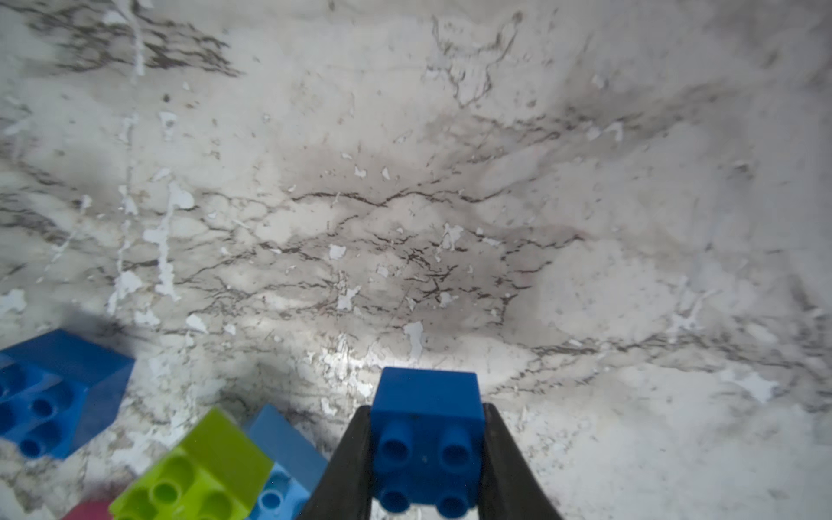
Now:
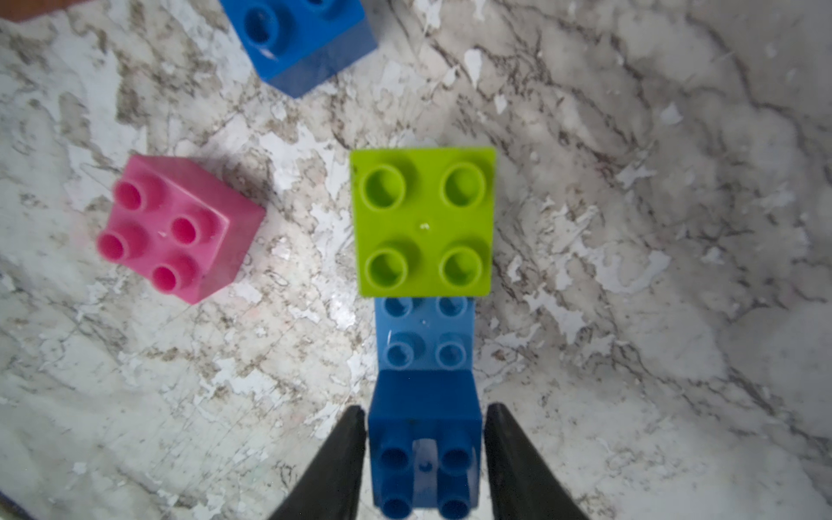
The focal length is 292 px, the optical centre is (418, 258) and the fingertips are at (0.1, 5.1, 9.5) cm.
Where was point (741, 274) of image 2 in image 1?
[476, 293]
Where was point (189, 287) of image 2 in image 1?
out of view
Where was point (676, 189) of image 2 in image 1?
[383, 285]
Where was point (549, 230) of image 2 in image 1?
[327, 369]
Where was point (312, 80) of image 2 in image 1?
[115, 405]
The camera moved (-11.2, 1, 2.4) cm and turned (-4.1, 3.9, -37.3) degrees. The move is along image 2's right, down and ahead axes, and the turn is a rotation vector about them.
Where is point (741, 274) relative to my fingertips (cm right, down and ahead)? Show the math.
Same point in image 1: (476, 293)
Lens distortion: small
Corrected for the turn = (476, 293) rotated by (4.1, -3.9, 37.3) degrees = (431, 294)
Disparity in x = 431 - 741 = -310 px
Pixels from centre = 431 - 418 = 13 px
Depth = (focal length × move right - pixels from centre × move ahead) / disparity = (292 × (-11.2) - 13 × 2.4) / (-310) = (-3270.4 - 31.2) / (-310) = -3301.6 / (-310) = 10.7 cm
Right of the camera = (x - centre x) × depth / focal length = (741 - 418) × 10.7 / 292 = 11.8 cm
Down from the camera = (y - centre y) × depth / focal length = (274 - 258) × 10.7 / 292 = 0.6 cm
Offset = (right, down, depth) - fingertips = (11.8, 0.6, 10.7) - (0.1, 5.1, 9.5) = (11.7, -4.5, 1.2) cm
If I closed now, would that point be between the fingertips? no
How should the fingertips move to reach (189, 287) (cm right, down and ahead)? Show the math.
Same point in image 1: out of view, so can't triangulate
Depth ≈ 9.1 cm
Right of the camera = (x - centre x) × depth / focal length = (189 - 418) × 9.1 / 292 = -7.1 cm
Down from the camera = (y - centre y) × depth / focal length = (287 - 258) × 9.1 / 292 = 0.9 cm
Offset = (right, down, depth) - fingertips = (-7.1, 0.9, 9.1) - (0.1, 5.1, 9.5) = (-7.2, -4.2, -0.4) cm
If I closed now, would that point be between the fingertips? no
